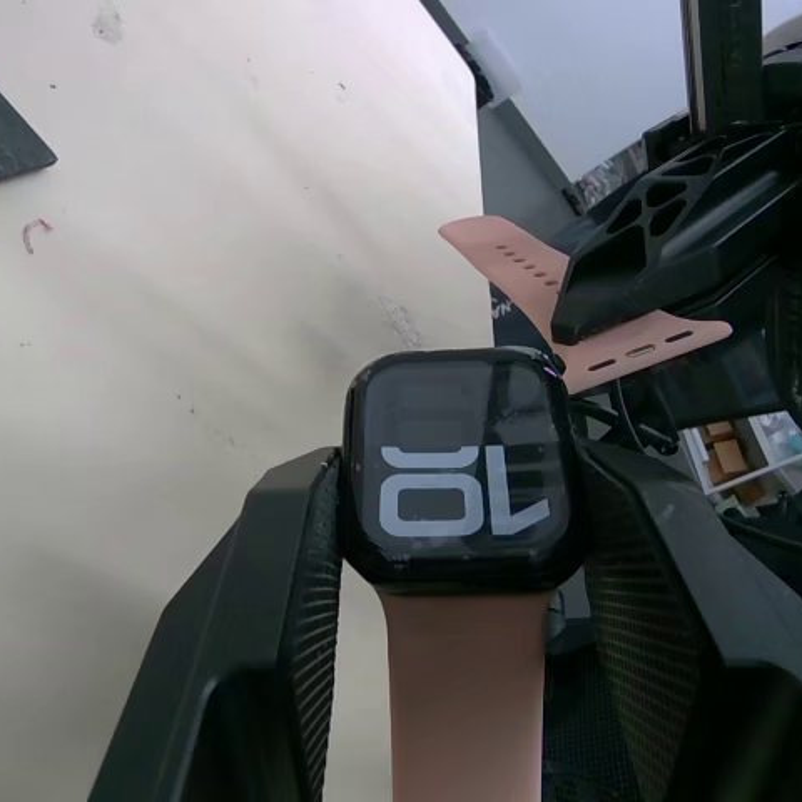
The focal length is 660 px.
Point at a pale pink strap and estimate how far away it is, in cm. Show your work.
Location: (465, 652)
Edge pixels: (391, 697), (542, 697)
Size in pixels = 542 − 391 = 151 px
Physical size ≈ 2.1 cm
Distance from the camera = focal length × physical size ÷ size in pixels = 660 × 2.1 ÷ 151 = 9.2 cm
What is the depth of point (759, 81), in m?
0.15
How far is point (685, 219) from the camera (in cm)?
12.9
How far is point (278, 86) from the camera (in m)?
0.29
